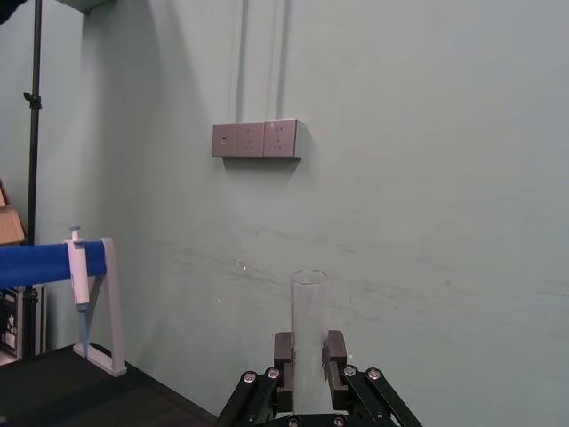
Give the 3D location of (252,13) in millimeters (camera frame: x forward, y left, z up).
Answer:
(908, 94, 537)

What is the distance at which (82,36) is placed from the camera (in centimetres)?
138.0

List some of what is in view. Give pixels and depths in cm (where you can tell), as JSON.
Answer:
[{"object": "pipette stand", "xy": [114, 307], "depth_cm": 72.8}, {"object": "test tube", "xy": [308, 312]}]

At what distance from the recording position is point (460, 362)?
0.651 meters

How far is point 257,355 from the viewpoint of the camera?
3.036ft

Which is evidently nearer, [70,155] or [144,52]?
[144,52]

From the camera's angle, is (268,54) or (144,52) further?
(144,52)

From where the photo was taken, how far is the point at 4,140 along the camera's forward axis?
1.836 metres

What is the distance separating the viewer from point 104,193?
4.324ft

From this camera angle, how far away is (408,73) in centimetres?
69.5

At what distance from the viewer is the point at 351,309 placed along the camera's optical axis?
30.42 inches

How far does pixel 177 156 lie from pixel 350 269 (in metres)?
0.646

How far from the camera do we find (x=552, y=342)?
575 mm

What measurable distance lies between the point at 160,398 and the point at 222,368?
36.2 cm

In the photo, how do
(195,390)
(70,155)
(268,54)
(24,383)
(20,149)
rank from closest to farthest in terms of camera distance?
(24,383) → (268,54) → (195,390) → (70,155) → (20,149)

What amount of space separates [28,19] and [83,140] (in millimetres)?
795

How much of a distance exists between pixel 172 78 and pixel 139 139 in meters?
0.246

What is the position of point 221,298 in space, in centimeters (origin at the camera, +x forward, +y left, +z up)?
(99.0, 18.7, -22.4)
